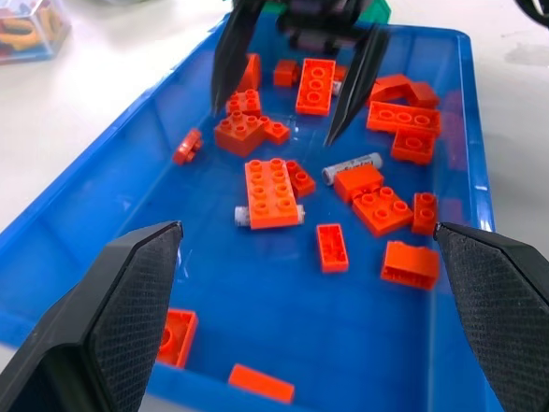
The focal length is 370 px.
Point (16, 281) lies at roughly 18 centimetres from the camera.
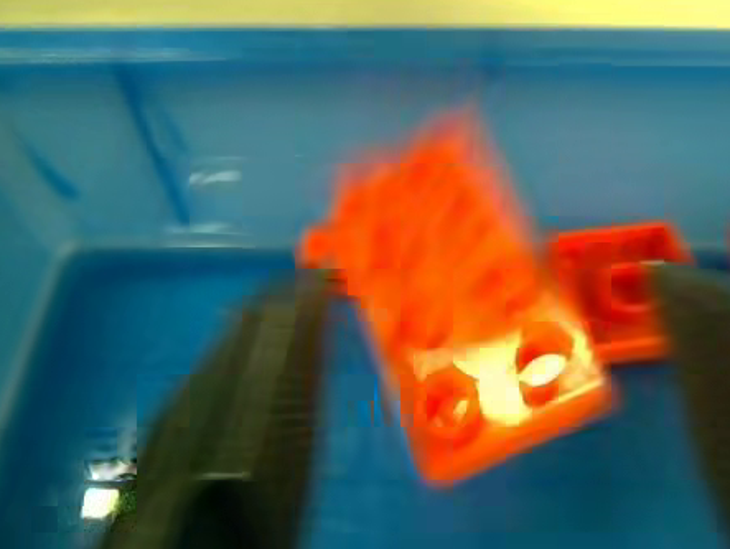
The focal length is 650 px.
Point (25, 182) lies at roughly 17 centimetres from the camera.
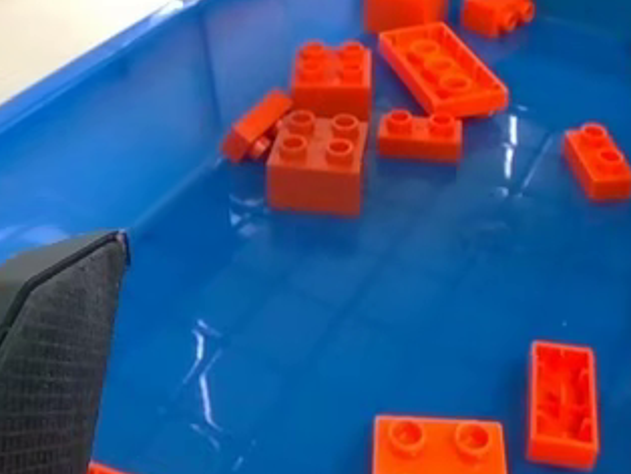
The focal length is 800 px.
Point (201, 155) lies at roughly 28 centimetres from the camera.
